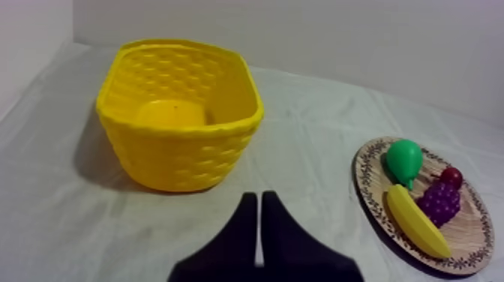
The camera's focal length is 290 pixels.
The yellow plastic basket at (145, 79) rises 11.2 centimeters from the table.
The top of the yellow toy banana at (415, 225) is 4.3 centimeters above the table.
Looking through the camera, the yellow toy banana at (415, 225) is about 34.4 centimeters away.
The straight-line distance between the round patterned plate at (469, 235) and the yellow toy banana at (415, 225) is 16.9 centimeters.
